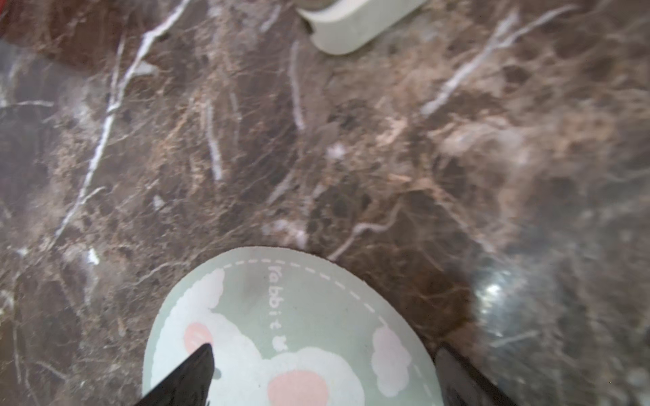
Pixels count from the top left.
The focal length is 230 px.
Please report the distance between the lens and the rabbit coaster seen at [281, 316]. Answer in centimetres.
~10.9 centimetres
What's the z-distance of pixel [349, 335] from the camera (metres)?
~0.101 metres
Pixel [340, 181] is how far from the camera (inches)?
~4.1 inches
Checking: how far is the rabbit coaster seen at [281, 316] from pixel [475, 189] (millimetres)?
~99 millimetres
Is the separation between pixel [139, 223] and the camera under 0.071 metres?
no
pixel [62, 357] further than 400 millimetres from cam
no
